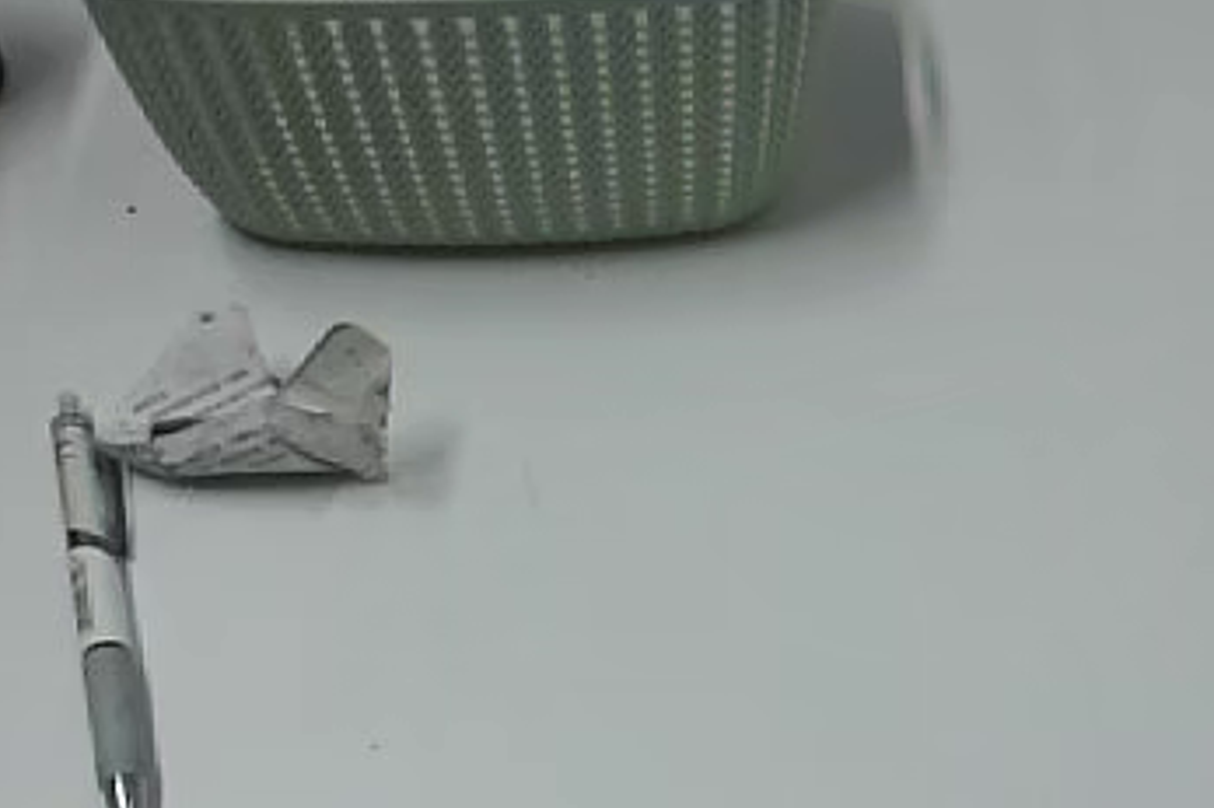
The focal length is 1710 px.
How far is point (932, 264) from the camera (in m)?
0.50
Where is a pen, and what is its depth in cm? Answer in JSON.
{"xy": [92, 498], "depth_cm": 44.3}
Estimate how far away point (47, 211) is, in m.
0.52
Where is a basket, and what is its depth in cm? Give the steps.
Position in the image: (379, 36)
Opposite edges: (106, 40), (816, 40)
Span in the image = 816 − 106 = 710 px
Real span ≈ 18.4 cm
Distance from the camera = focal length × real span / span in the image = 1710 × 18.4 / 710 = 44.3 cm
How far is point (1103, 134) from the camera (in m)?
0.53
